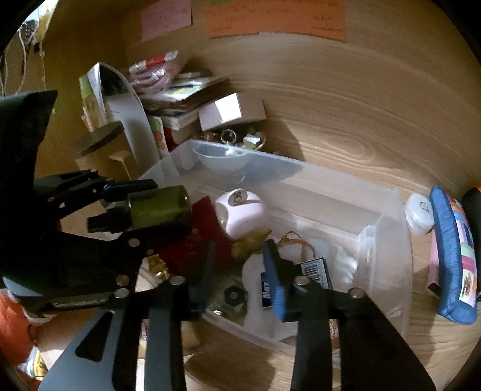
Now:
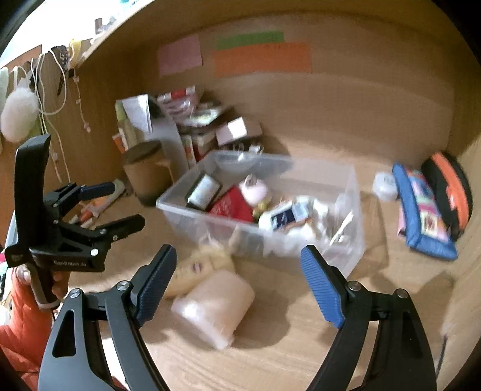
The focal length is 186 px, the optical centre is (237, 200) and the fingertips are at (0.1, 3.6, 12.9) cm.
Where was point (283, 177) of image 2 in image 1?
[289, 183]
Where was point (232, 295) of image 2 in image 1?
out of view
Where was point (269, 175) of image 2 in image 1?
[270, 178]
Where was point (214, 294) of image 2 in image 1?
out of view
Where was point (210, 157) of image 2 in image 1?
[187, 147]
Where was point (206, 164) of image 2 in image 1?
[182, 156]
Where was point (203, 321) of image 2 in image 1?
out of view
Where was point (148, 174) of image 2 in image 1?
[100, 171]
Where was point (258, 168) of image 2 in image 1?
[254, 168]
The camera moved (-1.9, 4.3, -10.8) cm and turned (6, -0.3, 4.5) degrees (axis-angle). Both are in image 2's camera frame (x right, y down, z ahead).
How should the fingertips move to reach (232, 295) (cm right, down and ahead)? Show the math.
Match in image 1: out of view, so can't triangulate
Depth ≈ 15.8 cm
Right of the camera ≈ -0.5 cm
Down from the camera ≈ 8.9 cm
Offset = (right, down, depth) - fingertips = (-0.5, 8.9, 15.8) - (0.1, 3.6, 12.9) = (-0.6, 5.3, 2.9) cm
Between the fingers? no
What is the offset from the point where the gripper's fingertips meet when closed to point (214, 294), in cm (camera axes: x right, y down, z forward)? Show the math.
Match in image 1: out of view, so can't triangulate
Depth ≈ 15.0 cm
Right of the camera ≈ -2.0 cm
Down from the camera ≈ 8.5 cm
Offset = (right, down, depth) - fingertips = (-2.0, 8.5, 15.0) - (0.1, 3.6, 12.9) = (-2.1, 4.9, 2.1) cm
Between the fingers? no
